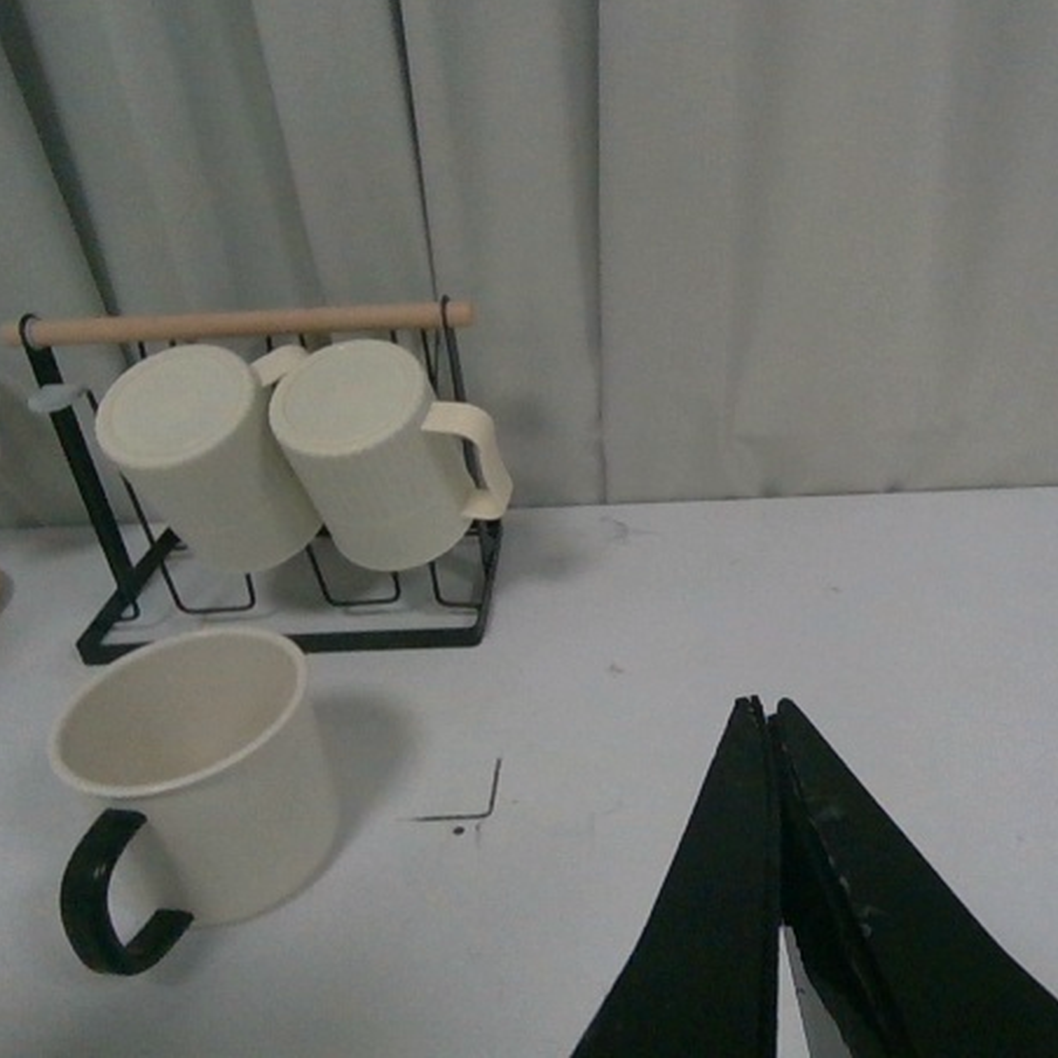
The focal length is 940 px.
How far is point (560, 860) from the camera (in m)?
0.40
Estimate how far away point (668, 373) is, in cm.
58.1
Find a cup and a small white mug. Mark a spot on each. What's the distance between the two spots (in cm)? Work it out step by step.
Cup: at (190, 740), depth ≈ 41.0 cm
Small white mug: at (179, 424), depth ≈ 42.4 cm
Difference in the image plane ≈ 14.2 cm
Depth difference = 42.4 - 41.0 = 1.4 cm
Straight-line distance = √(difference in the image plane² + depth difference²) = √(14.2² + 1.4²) = 14.3 cm
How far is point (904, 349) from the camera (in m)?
0.58
